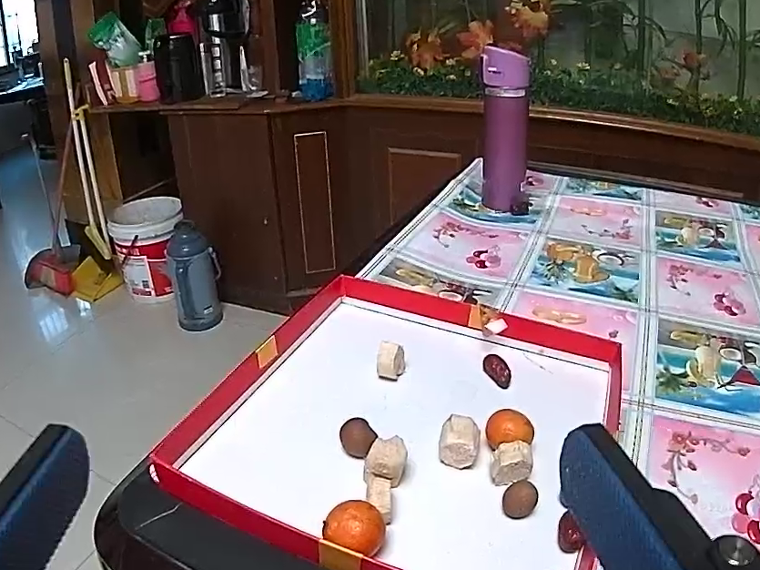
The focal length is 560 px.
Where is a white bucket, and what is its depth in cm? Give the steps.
Pixel: (143, 224)
Edge pixels: (144, 198), (144, 301)
Span in pixels = 301 - 198 = 103 px
Actual span ~ 39.8 cm
Depth = focal length * actual span / span in pixels = 560 * 39.8 / 103 = 216.4 cm
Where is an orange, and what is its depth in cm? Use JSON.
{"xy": [355, 524], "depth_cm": 27.1}
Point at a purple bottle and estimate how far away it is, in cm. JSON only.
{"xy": [501, 67], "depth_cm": 65.4}
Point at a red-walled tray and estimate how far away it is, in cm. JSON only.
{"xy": [562, 360], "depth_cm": 43.2}
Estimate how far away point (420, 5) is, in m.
1.514
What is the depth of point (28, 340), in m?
1.874
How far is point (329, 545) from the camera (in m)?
0.264
